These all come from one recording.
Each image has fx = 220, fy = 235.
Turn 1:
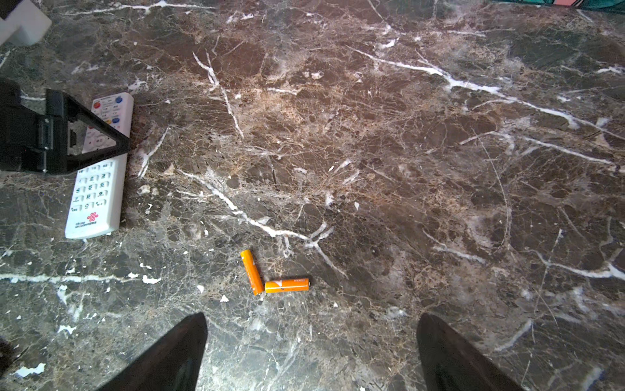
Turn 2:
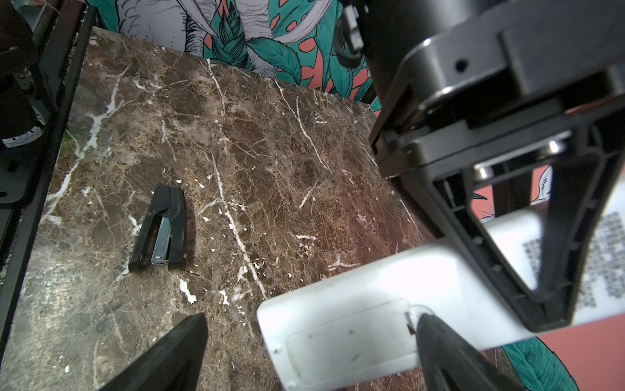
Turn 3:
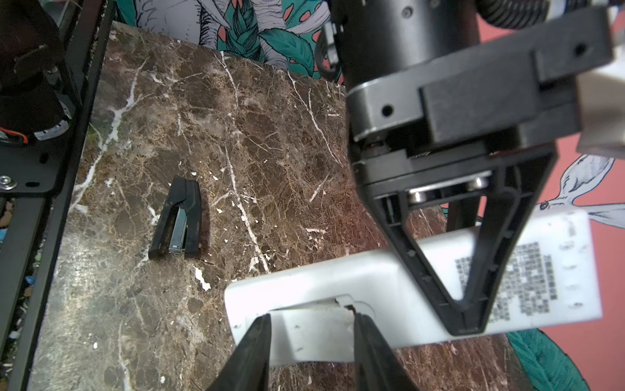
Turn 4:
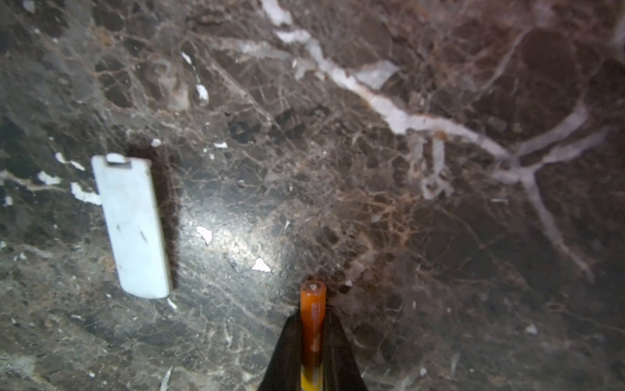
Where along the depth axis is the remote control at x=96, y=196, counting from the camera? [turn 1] Maybe 0.246 m.
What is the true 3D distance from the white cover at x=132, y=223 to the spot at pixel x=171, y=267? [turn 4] Just about 0.025 m.
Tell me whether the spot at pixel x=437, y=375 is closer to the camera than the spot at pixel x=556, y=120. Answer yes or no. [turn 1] yes
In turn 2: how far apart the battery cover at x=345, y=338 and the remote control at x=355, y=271 Roughly 0.029 m in a straight line.
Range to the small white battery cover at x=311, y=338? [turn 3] Around 0.116 m.
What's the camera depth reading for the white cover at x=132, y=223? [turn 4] Maybe 0.092 m.
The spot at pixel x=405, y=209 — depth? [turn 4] Approximately 0.084 m.
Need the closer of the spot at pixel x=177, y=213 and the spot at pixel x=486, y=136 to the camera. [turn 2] The spot at pixel x=486, y=136 is nearer.
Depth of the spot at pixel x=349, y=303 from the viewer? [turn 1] Estimated at 0.211 m.
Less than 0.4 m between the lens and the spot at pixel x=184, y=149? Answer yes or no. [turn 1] yes
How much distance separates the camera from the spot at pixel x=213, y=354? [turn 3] Looks like 0.250 m.
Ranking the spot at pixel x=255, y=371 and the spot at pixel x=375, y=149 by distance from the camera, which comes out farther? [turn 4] The spot at pixel x=255, y=371 is the farther one.
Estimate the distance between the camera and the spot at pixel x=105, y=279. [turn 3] 0.242 m or so.
